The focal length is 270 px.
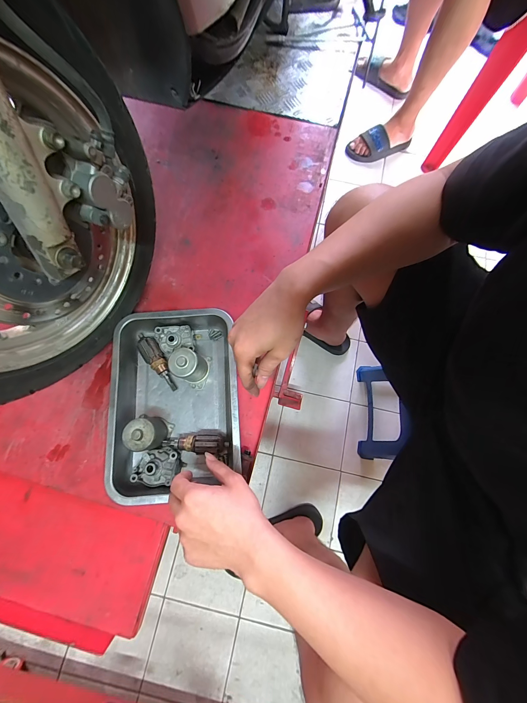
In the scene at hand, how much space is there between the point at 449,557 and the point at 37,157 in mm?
581

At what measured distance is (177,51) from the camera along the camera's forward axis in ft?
1.05

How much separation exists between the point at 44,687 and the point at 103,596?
1.466 feet

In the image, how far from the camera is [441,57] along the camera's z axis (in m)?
0.70

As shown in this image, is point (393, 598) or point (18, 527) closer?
point (393, 598)

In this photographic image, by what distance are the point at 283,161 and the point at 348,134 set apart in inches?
27.86

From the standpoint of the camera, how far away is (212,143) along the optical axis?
611 mm

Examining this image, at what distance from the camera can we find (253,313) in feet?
1.02

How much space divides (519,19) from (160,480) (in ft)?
4.12

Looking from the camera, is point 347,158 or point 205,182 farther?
point 347,158

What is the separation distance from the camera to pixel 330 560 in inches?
18.65

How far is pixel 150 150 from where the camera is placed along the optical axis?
0.61 m

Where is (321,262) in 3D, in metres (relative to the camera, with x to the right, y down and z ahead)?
(0.063, -0.098, 0.296)

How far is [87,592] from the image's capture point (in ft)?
1.39

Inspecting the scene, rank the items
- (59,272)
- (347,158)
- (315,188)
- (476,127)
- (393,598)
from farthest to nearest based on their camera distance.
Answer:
(476,127) → (347,158) → (315,188) → (59,272) → (393,598)

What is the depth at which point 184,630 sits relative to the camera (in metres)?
0.68

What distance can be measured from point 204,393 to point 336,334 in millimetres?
422

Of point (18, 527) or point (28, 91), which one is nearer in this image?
point (28, 91)

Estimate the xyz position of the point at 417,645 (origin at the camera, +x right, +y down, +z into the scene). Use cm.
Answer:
(13.0, 24.7, 22.6)

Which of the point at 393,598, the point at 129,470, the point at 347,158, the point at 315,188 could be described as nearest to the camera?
the point at 393,598

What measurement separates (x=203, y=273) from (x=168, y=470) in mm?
369

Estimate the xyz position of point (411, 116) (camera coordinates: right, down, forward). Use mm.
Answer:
(478, -758, 868)

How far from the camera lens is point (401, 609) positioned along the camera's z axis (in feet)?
0.81
